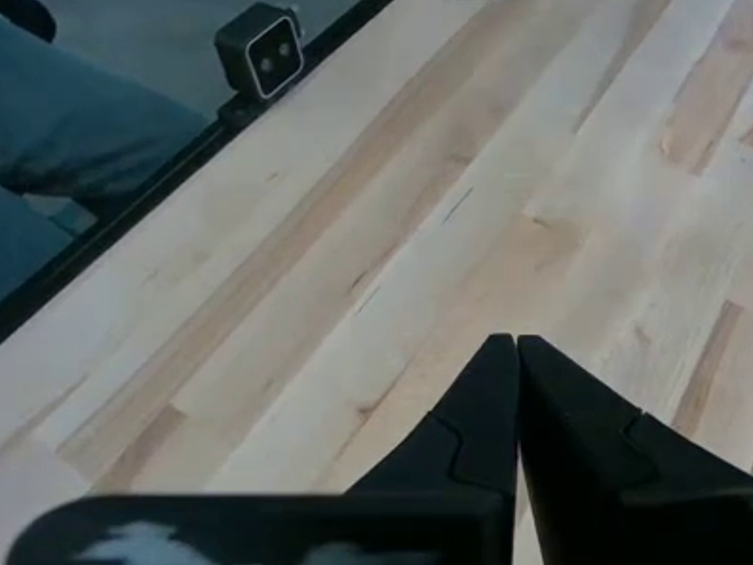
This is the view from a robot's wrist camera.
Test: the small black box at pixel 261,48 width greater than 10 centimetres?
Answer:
No
